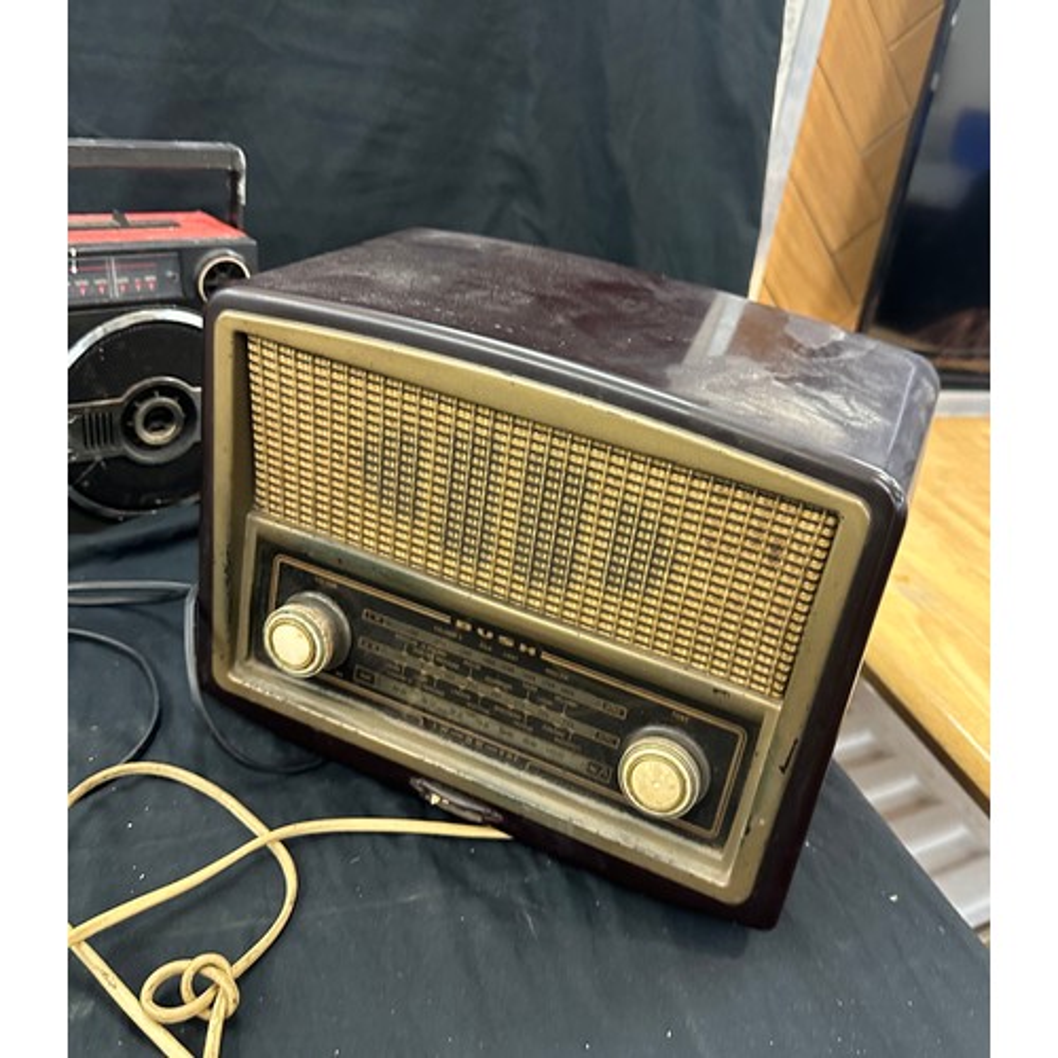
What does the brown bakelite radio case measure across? Maybe 0.333 meters.
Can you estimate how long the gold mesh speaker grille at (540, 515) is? About 0.273 meters, I think.
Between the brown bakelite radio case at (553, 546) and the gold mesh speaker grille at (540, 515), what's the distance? Around 0.016 meters.
